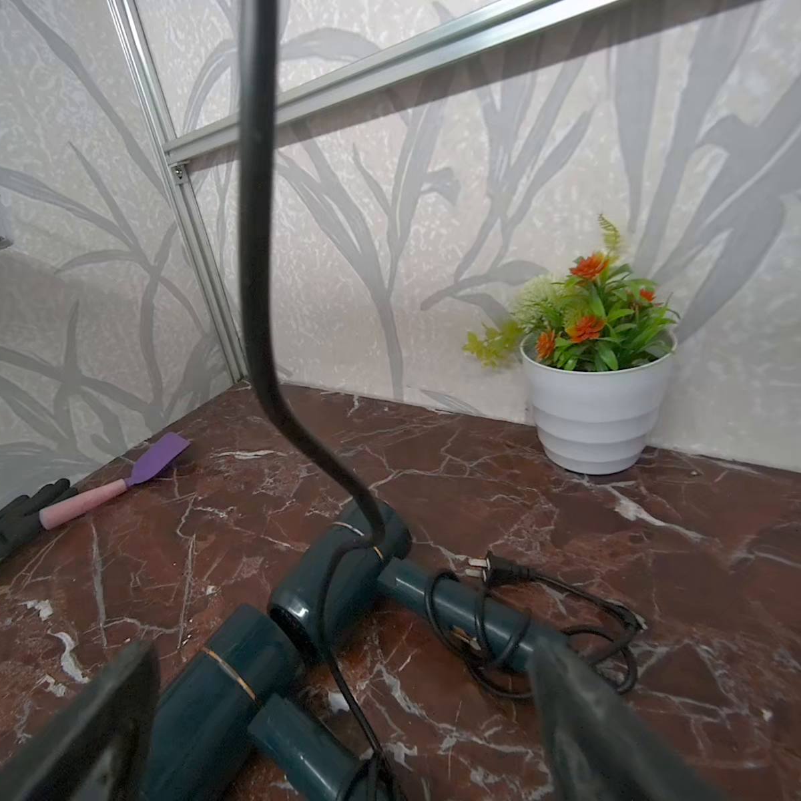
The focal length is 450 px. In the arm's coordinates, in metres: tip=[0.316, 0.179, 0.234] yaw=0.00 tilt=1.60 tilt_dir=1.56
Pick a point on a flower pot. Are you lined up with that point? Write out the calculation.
Flower pot: pixel (595, 410)
Spot straight below the gripper: below the picture
Gap right in the picture ≈ 0.207 m
Gap up in the picture ≈ 0.300 m
Picture right, in the arm's axes = (cos(yaw), sin(yaw)) = (cos(0.00), sin(0.00)) = (1.000, 0.000)
Picture up, in the arm's axes = (-sin(yaw), cos(yaw)) = (0.000, 1.000)
Move = gap right × picture right + gap up × picture up = 0.207 × (1.000, 0.000) + 0.300 × (0.000, 1.000) = (0.207, 0.300) m
Goal = tip + move = (0.316, 0.179) + (0.207, 0.300) = (0.523, 0.479) m
Length of the move = √(0.207² + 0.300²) = 0.364 m
Lined up (within 0.02 m)? 0.364 ≥ 0.02, so no
